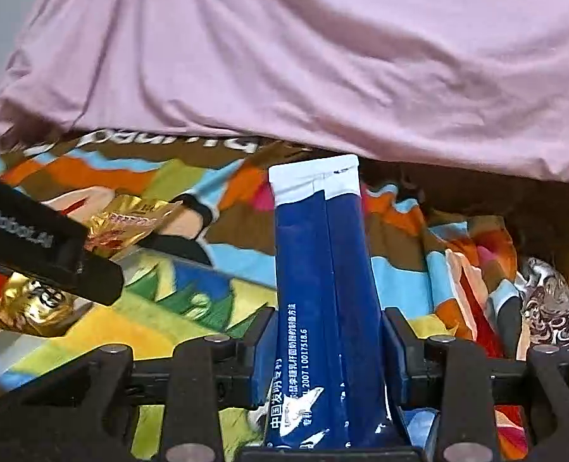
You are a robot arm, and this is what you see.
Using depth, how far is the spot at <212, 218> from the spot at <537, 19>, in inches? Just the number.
20.0
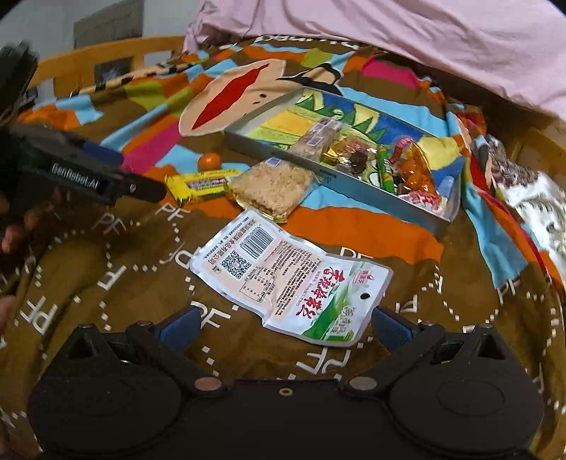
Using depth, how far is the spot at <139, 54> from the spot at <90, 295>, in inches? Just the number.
29.9
